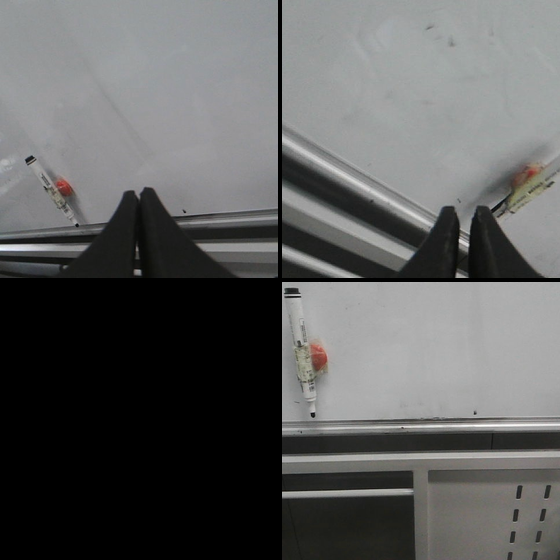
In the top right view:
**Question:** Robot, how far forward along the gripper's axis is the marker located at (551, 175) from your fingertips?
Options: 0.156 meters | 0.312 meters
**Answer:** 0.156 meters

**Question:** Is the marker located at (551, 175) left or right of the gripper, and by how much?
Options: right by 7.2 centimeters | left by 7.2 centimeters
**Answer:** right by 7.2 centimeters

